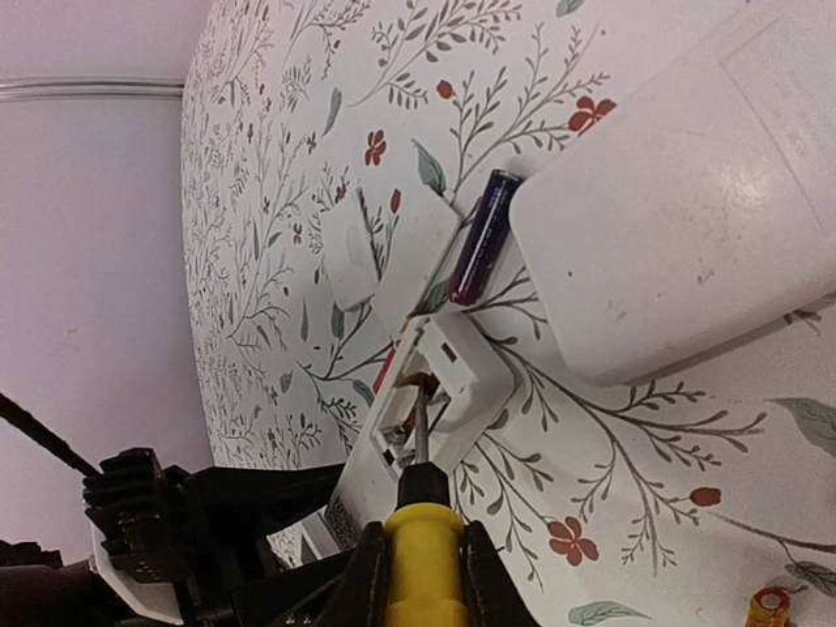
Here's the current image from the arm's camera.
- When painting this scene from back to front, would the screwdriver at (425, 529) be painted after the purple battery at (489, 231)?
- Yes
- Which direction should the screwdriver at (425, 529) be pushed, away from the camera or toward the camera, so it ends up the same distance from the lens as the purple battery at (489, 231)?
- Away from the camera
